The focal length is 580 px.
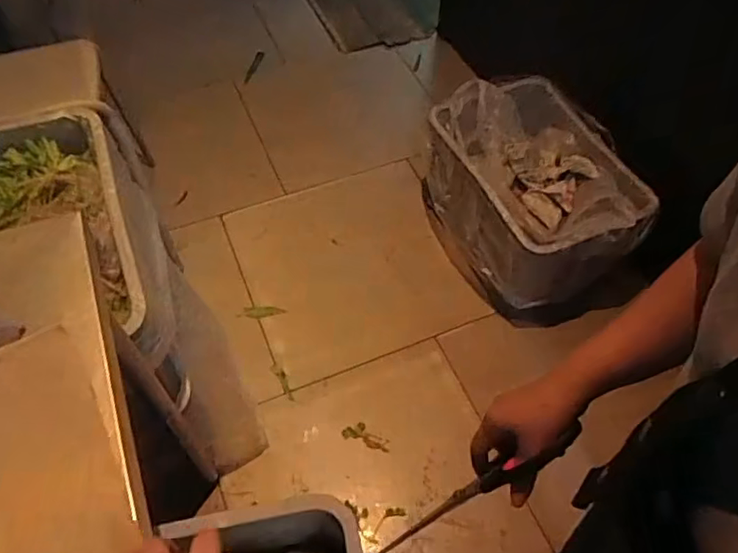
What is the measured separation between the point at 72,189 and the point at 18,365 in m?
0.585

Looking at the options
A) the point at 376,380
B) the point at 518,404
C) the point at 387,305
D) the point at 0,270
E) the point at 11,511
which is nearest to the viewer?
the point at 11,511

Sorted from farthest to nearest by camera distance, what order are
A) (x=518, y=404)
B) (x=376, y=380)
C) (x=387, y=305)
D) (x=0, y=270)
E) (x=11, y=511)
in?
(x=387, y=305) > (x=376, y=380) > (x=0, y=270) > (x=518, y=404) > (x=11, y=511)

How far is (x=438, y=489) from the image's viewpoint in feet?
4.225

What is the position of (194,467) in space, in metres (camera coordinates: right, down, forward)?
(-0.364, 0.399, 1.221)

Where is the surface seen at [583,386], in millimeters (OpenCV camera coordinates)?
(184, 94, 502)

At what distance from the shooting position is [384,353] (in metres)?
1.503

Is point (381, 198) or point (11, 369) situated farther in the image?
point (381, 198)

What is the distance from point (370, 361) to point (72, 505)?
1.052 meters

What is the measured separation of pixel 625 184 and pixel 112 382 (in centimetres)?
123.1

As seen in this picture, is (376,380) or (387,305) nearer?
(376,380)

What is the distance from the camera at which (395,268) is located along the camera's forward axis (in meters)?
1.689

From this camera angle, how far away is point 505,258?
1.288m

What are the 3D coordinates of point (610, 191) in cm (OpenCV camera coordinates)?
(56.3, -19.8, 136.4)

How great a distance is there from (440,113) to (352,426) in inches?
32.30

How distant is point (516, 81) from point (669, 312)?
117.0 cm

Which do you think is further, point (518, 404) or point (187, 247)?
point (187, 247)

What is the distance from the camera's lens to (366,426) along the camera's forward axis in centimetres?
138.6

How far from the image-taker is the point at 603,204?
1348 mm

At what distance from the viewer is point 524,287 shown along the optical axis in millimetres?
1386

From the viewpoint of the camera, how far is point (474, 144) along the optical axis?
158.3 centimetres

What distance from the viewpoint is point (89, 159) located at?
1.128m

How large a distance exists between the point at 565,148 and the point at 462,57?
0.818m
